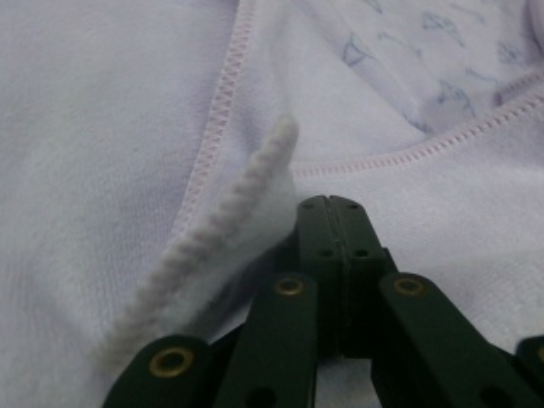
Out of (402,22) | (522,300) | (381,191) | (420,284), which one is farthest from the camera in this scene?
(402,22)

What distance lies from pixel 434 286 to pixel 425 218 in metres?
0.070

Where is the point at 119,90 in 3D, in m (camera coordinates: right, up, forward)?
(-0.060, 0.045, 0.149)

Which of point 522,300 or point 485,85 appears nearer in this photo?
point 522,300

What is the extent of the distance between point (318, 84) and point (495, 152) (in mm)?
87

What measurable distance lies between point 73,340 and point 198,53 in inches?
5.02

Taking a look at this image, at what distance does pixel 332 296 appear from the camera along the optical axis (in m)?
0.082

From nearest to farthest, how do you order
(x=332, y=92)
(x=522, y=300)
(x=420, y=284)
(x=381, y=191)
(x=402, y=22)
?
(x=420, y=284) < (x=522, y=300) < (x=381, y=191) < (x=332, y=92) < (x=402, y=22)

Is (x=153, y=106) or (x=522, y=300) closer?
(x=522, y=300)

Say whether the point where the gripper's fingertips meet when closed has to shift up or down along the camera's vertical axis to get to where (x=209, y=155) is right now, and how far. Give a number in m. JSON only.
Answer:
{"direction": "up", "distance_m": 0.024}

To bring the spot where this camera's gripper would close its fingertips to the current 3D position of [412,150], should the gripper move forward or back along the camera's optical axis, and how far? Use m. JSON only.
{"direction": "forward", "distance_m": 0.045}

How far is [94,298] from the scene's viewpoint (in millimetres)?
101

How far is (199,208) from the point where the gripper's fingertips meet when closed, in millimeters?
38

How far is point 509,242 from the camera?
0.436 feet

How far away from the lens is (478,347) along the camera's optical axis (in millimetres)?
54

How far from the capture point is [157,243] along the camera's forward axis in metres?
0.112

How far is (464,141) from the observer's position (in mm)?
161

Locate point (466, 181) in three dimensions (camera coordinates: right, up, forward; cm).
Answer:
(8.3, 1.0, 15.2)

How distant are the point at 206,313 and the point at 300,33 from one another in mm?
146

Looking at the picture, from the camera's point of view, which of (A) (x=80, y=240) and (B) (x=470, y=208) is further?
(B) (x=470, y=208)

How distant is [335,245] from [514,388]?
4.5 cm

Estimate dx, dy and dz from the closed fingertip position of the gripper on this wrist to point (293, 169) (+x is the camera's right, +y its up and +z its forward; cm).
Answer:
(-0.8, 2.1, 2.6)

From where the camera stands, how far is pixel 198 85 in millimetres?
160

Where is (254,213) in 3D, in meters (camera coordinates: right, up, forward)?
(-0.005, -0.003, 0.105)

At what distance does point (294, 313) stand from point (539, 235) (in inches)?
5.00

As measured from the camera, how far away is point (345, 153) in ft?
0.505

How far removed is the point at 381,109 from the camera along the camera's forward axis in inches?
6.85
